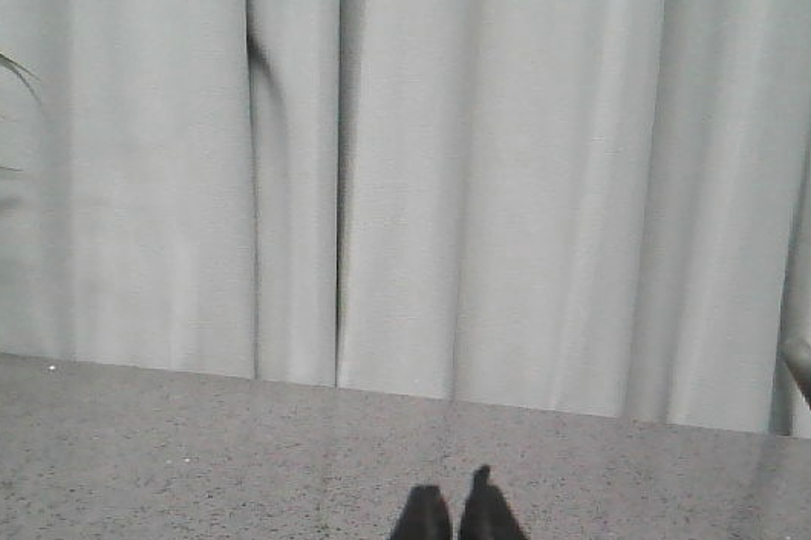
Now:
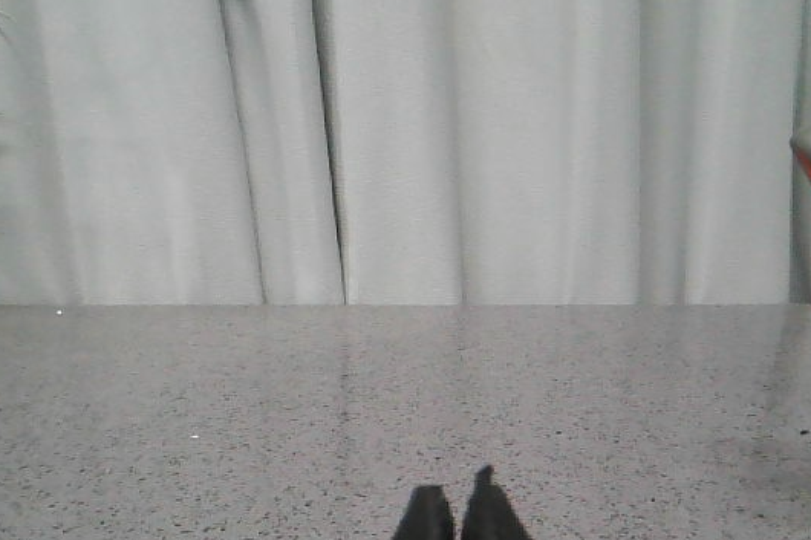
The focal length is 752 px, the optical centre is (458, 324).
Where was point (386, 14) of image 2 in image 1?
[408, 119]
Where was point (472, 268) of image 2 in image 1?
[463, 363]
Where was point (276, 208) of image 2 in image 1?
[279, 287]
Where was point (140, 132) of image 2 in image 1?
[155, 201]
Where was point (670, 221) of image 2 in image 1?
[661, 340]
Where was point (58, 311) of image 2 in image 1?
[52, 364]
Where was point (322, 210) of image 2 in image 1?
[324, 294]
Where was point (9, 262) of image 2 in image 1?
[8, 310]
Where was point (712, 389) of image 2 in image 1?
[686, 533]
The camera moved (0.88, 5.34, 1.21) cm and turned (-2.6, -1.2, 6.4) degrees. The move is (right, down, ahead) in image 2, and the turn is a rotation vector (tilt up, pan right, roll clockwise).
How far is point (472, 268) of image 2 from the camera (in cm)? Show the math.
Match in image 1: (463, 363)
Lens distortion: small
With the camera's turn undone = (463, 363) rotated by (2.6, 1.2, -6.4) degrees = (481, 327)
Parallax in y = 327 - 268 = 59 px
Pixels from centre = 327 - 324 = 3 px
Depth = (focal length * move down - pixels from centre * move ahead) / parallax = (752 * 5.34 - 3 * 1.21) / 59 = (4015.68 - 3.63) / 59 = 4012.05 / 59 = 68.0 cm
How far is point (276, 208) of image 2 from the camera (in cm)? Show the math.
Match in image 1: (279, 287)
Lens distortion: small
With the camera's turn undone = (279, 287) rotated by (2.6, 1.2, -6.4) degrees = (290, 272)
Parallax in y = 272 - 208 = 64 px
Pixels from centre = 272 - 324 = -52 px
Depth = (focal length * move down - pixels from centre * move ahead) / parallax = (752 * 5.34 - (-52) * 1.21) / 64 = (4015.68 - (-62.92)) / 64 = 4078.6 / 64 = 63.7 cm
